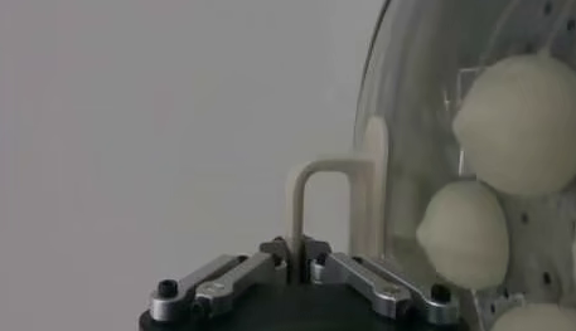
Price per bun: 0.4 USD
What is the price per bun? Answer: 0.4 USD
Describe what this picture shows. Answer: A robot gripper is at the pale handle of a clear container with rounded, cream-white bun-like items inside, against a plain light grey surface.
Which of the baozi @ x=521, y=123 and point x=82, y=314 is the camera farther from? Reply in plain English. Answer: Point x=82, y=314, by depth.
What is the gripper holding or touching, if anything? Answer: A pale, curved handle
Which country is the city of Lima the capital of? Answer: Lima is the capital of Peru.
